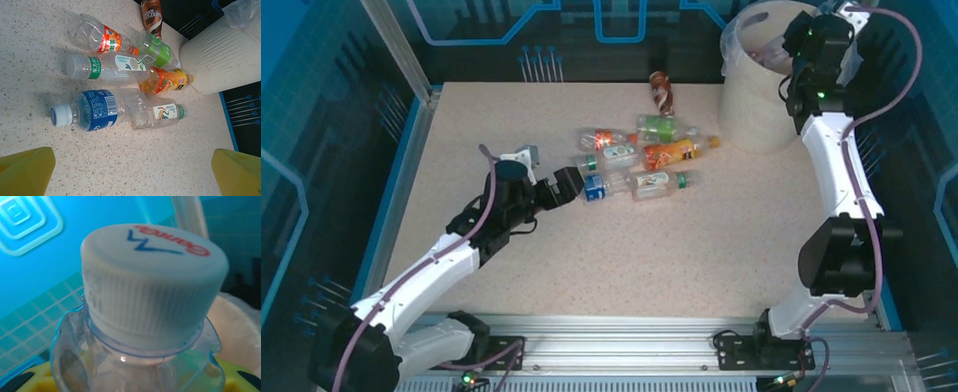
Depth-wise, along the approach, the blue-labelled bottle at (95,110) lies in front of the fingers by 12.2 cm.
For the fingers to line up with the blue-labelled bottle at (95,110), the hand should shift 5.2 cm to the left.
